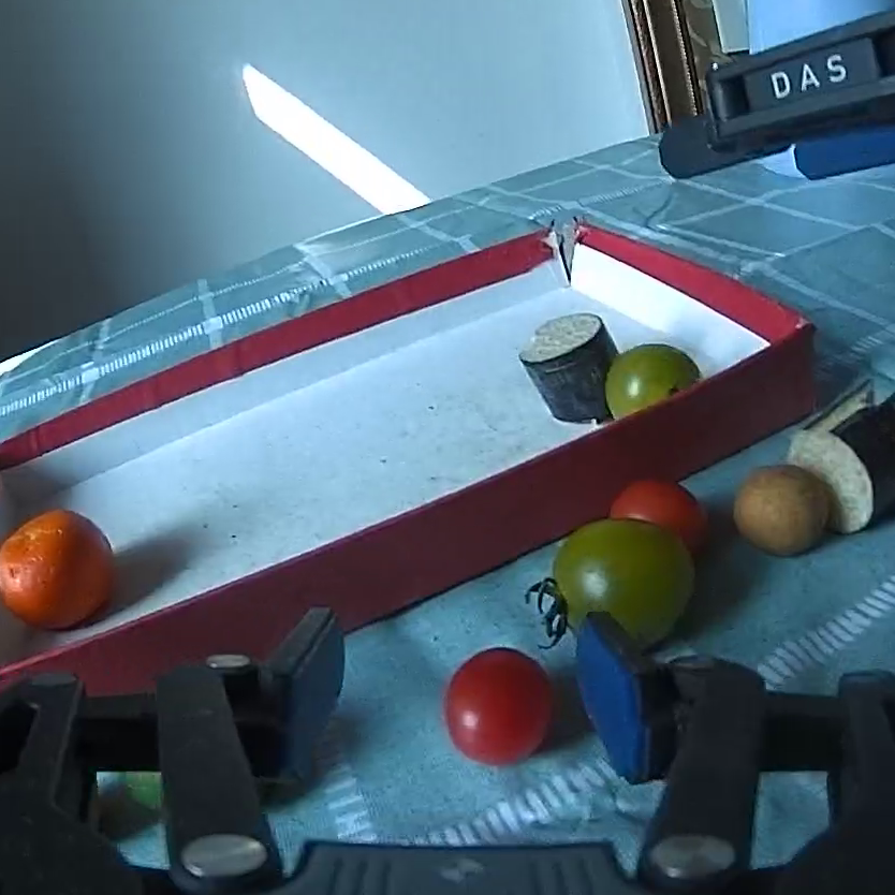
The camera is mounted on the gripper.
Laying a cloth over one half of the frame, left or right, which half leaves the tangerine located at 53,568 covered?
(a) left (b) right
Answer:
(a) left
To touch the tangerine located at 53,568 and then the red cherry tomato located at 497,704, should the gripper travel to the left or right?
(a) right (b) left
Answer:
(a) right
Which side of the frame, left or right, holds the green tomato located at 625,580?
(a) right (b) left
Answer:
(a) right
